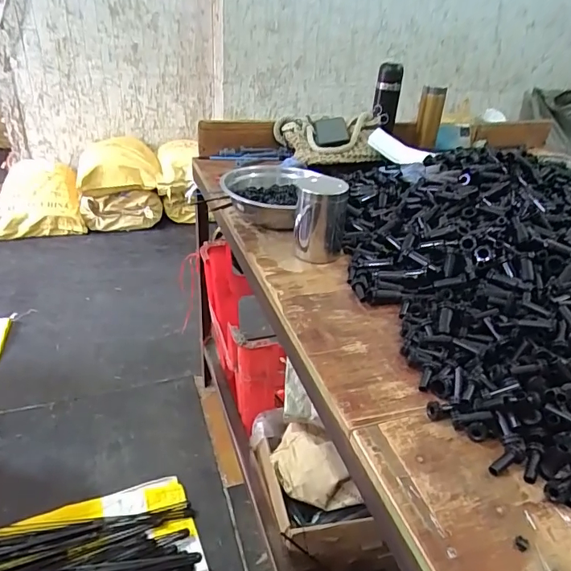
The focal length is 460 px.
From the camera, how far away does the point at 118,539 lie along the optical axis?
41.57 inches

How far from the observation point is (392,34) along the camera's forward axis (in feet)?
8.20

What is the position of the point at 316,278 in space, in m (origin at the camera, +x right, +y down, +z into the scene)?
(0.047, -0.010, 0.695)

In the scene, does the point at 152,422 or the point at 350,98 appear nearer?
the point at 152,422

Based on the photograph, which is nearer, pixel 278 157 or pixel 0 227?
pixel 278 157

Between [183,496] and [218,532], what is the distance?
0.416 feet

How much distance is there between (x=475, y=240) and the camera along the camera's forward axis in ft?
2.24

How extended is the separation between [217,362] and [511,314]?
3.076ft

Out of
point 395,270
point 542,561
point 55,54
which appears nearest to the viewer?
point 542,561

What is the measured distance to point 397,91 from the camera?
1.16 meters

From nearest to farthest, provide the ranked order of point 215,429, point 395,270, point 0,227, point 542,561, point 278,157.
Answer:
point 542,561, point 395,270, point 278,157, point 215,429, point 0,227

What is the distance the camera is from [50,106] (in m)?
2.39

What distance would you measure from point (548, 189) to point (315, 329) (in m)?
0.60

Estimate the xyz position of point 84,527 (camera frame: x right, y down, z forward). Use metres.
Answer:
(-0.464, 0.560, 1.069)

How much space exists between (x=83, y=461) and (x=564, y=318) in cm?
117.3

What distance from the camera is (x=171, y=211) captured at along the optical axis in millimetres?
2335

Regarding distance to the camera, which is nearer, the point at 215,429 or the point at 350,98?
the point at 215,429

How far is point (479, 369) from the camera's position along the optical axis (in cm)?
50.0

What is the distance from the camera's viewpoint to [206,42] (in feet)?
8.00

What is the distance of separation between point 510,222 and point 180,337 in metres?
1.18

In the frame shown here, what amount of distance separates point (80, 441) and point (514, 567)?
3.928 ft

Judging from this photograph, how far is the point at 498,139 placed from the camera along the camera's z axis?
1.36m

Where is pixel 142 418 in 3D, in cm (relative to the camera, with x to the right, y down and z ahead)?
(-41.6, 38.8, 134.8)
